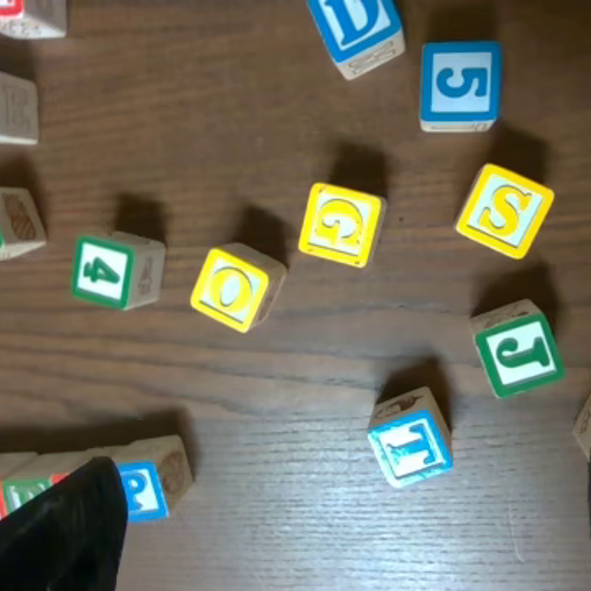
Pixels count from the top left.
The gripper tips — how far from the yellow cube @ (509, 202)? (Unit: centimeters) Tell me briefly.
It's 15.2 cm.
Am I to the right of the blue-lettered cube @ (458, 64), meaning I should slide left? Yes or no?
no
What's the z-distance of the blue-lettered cube @ (458, 64) from the camera? (Unit: centimeters) Tell me briefly.
About 20.6 cm from the camera.
In the image, to point at the blue-lettered cube @ (458, 64), up or down for the end effector? Tell me briefly.
Shift up, then it points at the blue-lettered cube @ (458, 64).
